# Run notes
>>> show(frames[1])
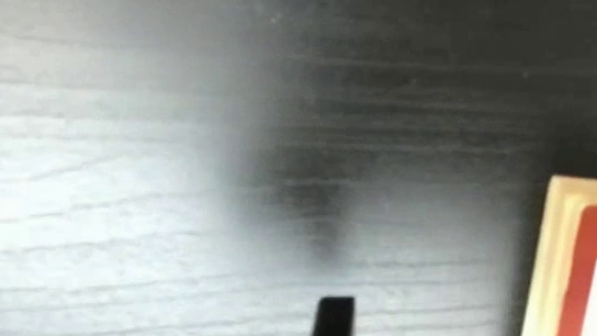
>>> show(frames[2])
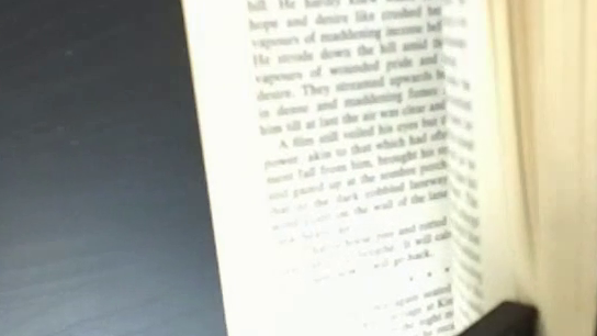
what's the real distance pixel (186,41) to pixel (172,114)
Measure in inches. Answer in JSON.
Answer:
{"answer_in": 1.1}
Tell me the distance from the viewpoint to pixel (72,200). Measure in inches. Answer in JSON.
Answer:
{"answer_in": 12.0}
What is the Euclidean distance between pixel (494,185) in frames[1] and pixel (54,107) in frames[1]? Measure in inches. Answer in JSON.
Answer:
{"answer_in": 3.9}
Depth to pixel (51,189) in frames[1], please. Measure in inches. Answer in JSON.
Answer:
{"answer_in": 7.3}
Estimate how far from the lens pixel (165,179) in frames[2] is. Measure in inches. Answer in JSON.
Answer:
{"answer_in": 12.0}
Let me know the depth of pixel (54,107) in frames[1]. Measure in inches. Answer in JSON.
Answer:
{"answer_in": 7.2}
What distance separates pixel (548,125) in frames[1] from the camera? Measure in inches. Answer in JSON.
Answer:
{"answer_in": 7.1}
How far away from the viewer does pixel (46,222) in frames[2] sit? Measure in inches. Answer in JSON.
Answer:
{"answer_in": 12.0}
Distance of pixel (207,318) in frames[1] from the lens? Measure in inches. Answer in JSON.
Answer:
{"answer_in": 7.6}
